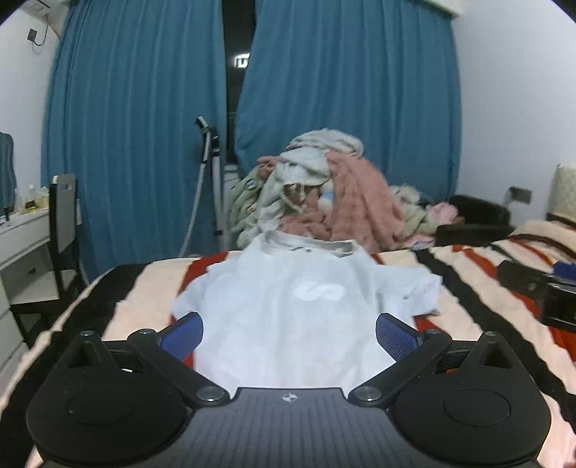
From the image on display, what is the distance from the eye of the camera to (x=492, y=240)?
1.173 metres

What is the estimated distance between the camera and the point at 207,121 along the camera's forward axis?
1494 mm

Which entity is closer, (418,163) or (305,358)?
(305,358)

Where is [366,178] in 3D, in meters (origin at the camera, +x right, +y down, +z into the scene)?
(0.386, -0.360, 1.269)

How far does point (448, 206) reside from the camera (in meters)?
1.592

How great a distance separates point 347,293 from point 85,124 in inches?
74.22

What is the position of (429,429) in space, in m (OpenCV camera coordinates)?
(0.033, 0.041, 0.046)

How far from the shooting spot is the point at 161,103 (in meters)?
1.384

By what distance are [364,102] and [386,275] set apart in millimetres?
1515

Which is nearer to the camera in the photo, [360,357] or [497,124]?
[360,357]

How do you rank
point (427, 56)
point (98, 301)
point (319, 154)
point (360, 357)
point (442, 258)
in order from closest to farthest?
point (360, 357) < point (98, 301) < point (442, 258) < point (319, 154) < point (427, 56)

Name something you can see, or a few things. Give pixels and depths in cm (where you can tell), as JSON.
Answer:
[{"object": "T-shirt", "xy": [288, 316], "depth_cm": 46.7}, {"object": "blanket", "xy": [478, 284], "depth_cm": 60.8}, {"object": "chair", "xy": [62, 230], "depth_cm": 95.8}, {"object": "white desk", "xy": [21, 234]}]

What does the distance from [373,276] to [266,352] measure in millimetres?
339

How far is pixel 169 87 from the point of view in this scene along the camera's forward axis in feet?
4.463

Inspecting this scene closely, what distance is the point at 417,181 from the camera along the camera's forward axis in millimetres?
1895

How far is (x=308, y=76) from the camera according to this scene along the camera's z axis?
59.12 inches

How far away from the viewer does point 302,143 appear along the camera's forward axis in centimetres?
143.5

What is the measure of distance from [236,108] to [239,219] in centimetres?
72.7
